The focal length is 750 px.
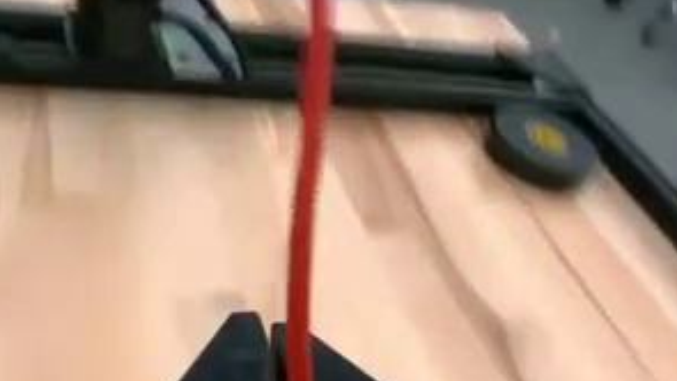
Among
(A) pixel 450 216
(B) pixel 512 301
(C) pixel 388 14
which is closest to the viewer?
(B) pixel 512 301

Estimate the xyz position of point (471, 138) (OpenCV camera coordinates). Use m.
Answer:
(0.093, -0.037, 0.569)

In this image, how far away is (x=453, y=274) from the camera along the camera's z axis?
44.4cm

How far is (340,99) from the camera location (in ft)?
1.764

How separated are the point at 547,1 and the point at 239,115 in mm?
2863

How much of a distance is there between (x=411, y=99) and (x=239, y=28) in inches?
5.32

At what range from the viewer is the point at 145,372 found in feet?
1.040

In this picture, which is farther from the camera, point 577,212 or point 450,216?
point 577,212

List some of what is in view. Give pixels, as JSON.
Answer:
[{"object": "free strand", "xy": [304, 150]}]

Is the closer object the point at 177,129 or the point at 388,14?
the point at 177,129

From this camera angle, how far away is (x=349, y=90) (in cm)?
53.9

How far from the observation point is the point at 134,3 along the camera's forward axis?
17.36 inches

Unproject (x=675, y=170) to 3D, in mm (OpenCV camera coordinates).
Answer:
(955, -52, 2369)

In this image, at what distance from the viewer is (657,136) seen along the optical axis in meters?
2.507

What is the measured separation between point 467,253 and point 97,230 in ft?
0.717

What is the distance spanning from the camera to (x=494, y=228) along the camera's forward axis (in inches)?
19.36

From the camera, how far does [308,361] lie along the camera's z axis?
0.088 meters
